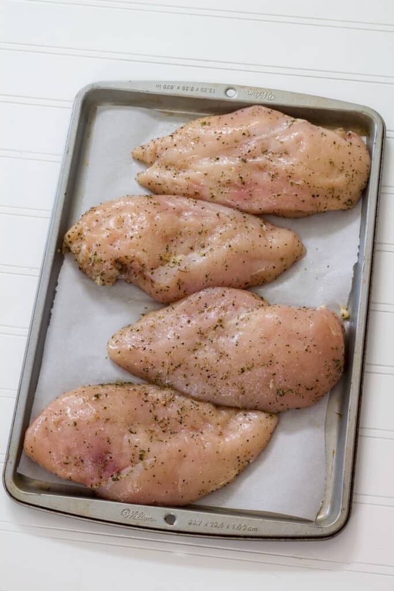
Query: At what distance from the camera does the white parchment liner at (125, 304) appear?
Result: Approx. 0.683 meters
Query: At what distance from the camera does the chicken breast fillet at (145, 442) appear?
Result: Approx. 0.634 meters
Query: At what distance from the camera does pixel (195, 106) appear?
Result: Approx. 0.728 meters
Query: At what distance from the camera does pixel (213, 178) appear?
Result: Approx. 0.692 meters
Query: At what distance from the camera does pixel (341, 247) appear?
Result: Approx. 0.686 meters
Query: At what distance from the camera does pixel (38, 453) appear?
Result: Approx. 0.636 meters
